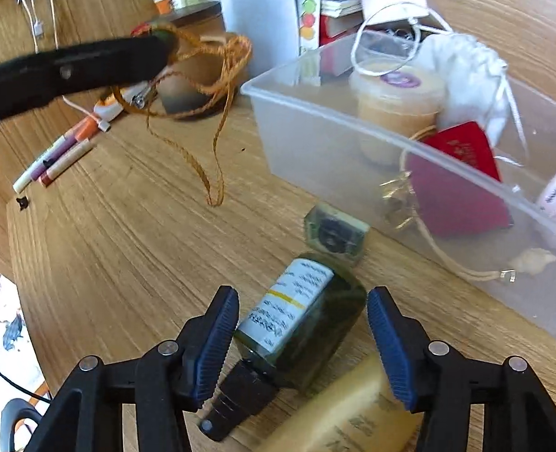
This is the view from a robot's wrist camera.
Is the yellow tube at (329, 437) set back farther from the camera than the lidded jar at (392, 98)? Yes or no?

no

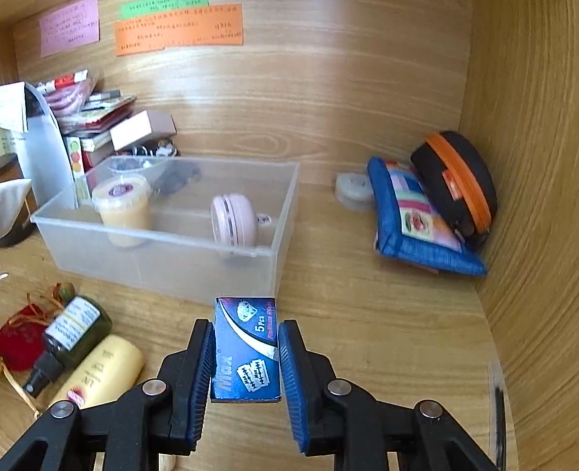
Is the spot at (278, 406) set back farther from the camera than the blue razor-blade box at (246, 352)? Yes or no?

yes

